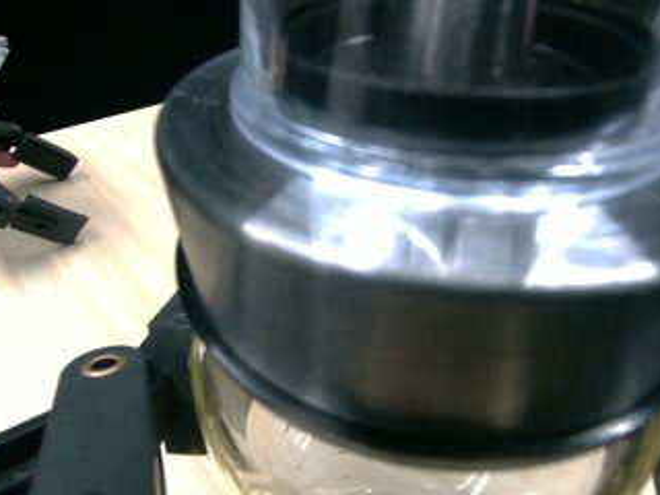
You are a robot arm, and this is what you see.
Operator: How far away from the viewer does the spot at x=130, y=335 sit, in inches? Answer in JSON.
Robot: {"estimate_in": 10.1}
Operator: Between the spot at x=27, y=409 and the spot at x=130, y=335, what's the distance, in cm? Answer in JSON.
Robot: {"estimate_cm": 5.7}
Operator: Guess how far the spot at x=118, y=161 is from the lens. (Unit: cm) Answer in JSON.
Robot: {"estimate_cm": 40.8}
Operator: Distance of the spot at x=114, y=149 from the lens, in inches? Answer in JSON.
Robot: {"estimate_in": 16.7}
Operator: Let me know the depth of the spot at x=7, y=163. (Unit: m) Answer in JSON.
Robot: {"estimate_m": 0.357}
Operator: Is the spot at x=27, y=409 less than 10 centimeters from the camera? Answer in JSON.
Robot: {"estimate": false}
